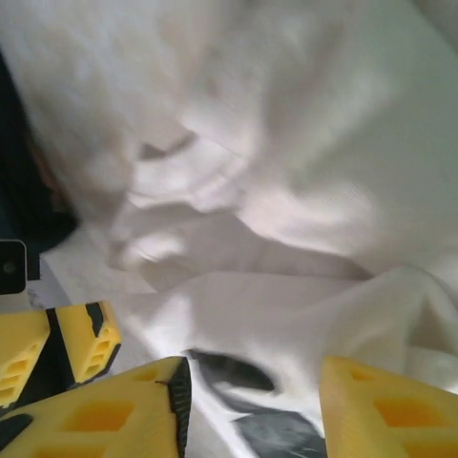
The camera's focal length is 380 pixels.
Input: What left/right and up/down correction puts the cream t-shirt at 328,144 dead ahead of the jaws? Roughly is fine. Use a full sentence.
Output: Getting the TCP in line with the cream t-shirt at 328,144 takes 3 cm right and 4 cm up.
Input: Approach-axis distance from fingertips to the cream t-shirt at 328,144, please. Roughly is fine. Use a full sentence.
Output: The forward distance from the fingertips along the gripper's axis to the cream t-shirt at 328,144 is 7 cm.
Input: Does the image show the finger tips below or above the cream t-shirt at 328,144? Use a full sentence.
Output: In the image, the finger tips are below the cream t-shirt at 328,144.
